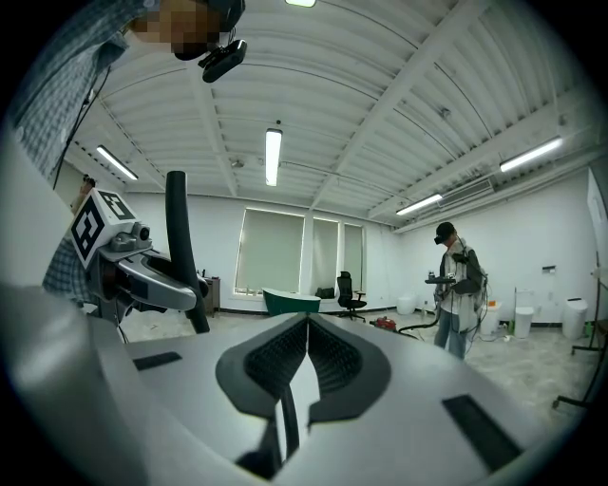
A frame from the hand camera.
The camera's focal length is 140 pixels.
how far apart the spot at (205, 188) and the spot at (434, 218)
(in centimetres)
594.9 cm
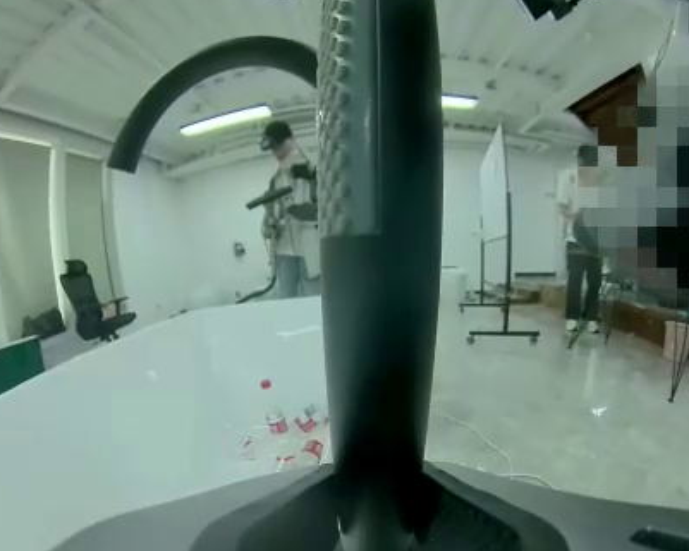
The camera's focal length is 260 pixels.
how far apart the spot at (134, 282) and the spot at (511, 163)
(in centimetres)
627.6 cm
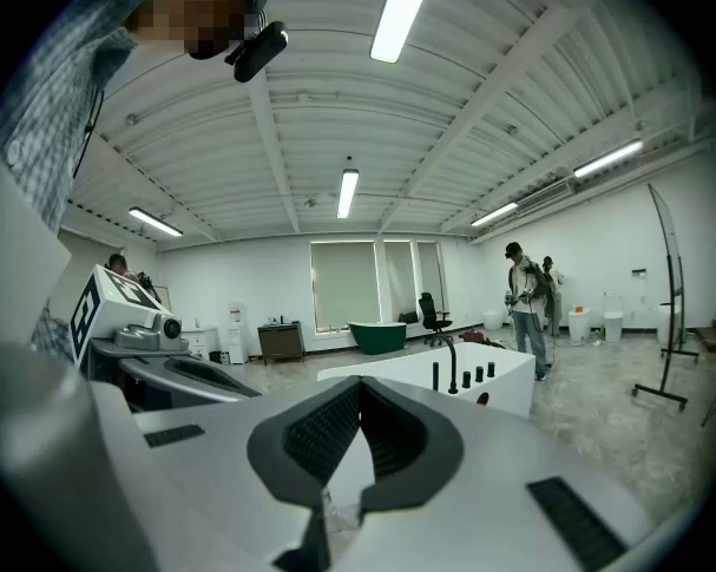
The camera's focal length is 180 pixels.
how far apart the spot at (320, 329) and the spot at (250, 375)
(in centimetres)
180.0 cm
